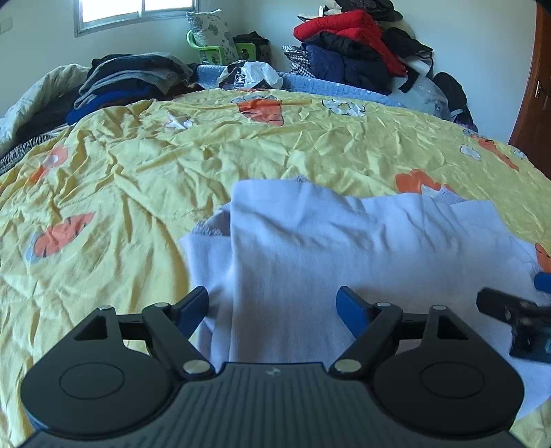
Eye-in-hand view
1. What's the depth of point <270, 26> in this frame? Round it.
I'd say 190 centimetres.
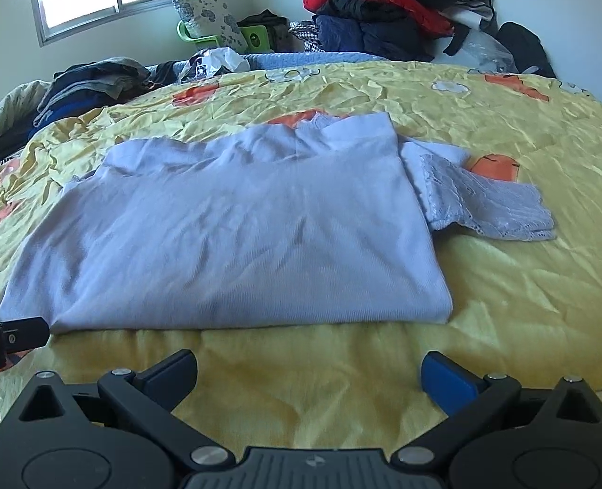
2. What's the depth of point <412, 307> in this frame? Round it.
I'd say 16 centimetres.
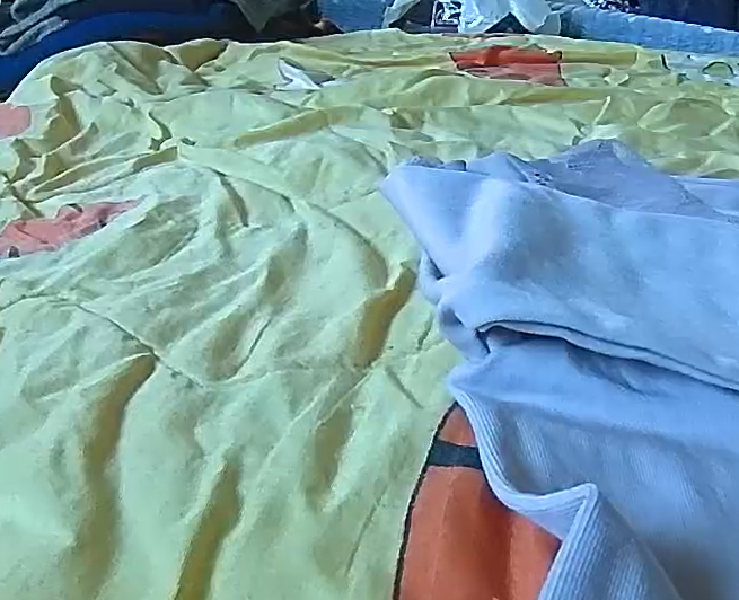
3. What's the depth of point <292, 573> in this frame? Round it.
I'd say 17 centimetres.
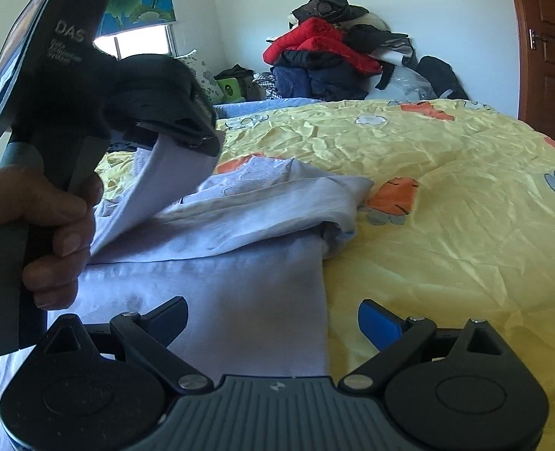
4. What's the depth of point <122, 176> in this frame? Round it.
I'd say 47 centimetres.
